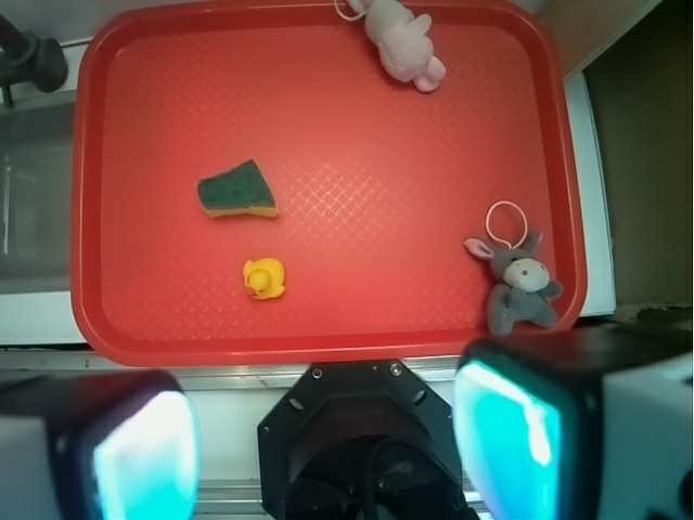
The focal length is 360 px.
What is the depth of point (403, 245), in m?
0.296
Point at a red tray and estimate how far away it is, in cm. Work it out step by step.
Pixel: (325, 341)
Endpoints: (72, 188), (575, 170)
Size in pixels = √((575 − 72)² + (188 − 170)²) = 503 px
Real size ≈ 41.5 cm
Distance from the camera = focal length × real size / size in pixels = 360 × 41.5 / 503 = 29.7 cm
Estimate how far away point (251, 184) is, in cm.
28.3
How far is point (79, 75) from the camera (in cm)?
28.8
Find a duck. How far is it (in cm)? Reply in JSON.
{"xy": [264, 278], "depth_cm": 27.7}
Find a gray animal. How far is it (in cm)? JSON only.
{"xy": [518, 287], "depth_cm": 25.7}
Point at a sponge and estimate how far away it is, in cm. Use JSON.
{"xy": [236, 191], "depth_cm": 28.3}
